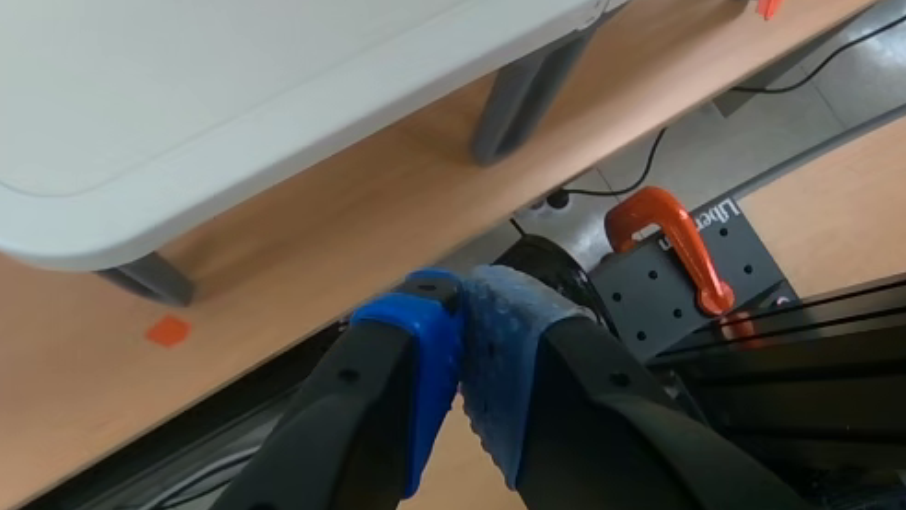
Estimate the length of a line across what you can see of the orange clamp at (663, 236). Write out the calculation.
Real span ≈ 10.0 cm
Edges: (618, 204), (730, 284)
Span in the image = √((730 - 618)² + (284 - 204)²) = 138 px
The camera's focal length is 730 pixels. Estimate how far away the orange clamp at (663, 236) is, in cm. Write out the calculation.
Depth = focal length × real span / span in the image = 730 × 10.0 / 138 = 52.9 cm
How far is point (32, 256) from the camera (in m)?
0.268
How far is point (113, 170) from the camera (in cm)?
27.1
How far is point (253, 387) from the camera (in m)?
0.582
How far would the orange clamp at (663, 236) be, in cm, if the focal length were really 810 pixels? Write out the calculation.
Depth = focal length × real span / span in the image = 810 × 10.0 / 138 = 58.7 cm
